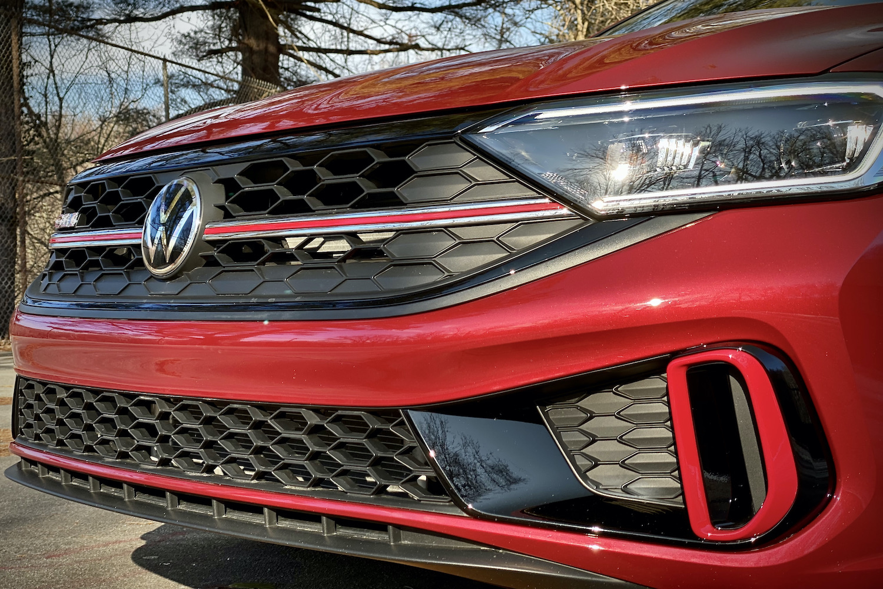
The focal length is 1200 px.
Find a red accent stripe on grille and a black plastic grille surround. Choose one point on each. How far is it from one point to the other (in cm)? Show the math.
Red accent stripe on grille: at (382, 218), depth ≈ 138.7 cm
Black plastic grille surround: at (307, 254), depth ≈ 146.7 cm
Difference across the image ≈ 10.4 cm
Depth difference = 146.7 - 138.7 = 8.0 cm
Distance = sqrt(difference across the image^2 + depth difference^2) = sqrt(10.4^2 + 8.0^2) = 13.1 cm
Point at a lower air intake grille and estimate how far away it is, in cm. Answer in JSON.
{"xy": [231, 440], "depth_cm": 149.1}
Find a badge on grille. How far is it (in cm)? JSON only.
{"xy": [171, 227], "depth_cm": 156.3}
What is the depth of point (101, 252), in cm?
170.9
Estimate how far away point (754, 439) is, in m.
1.198
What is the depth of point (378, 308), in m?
1.350
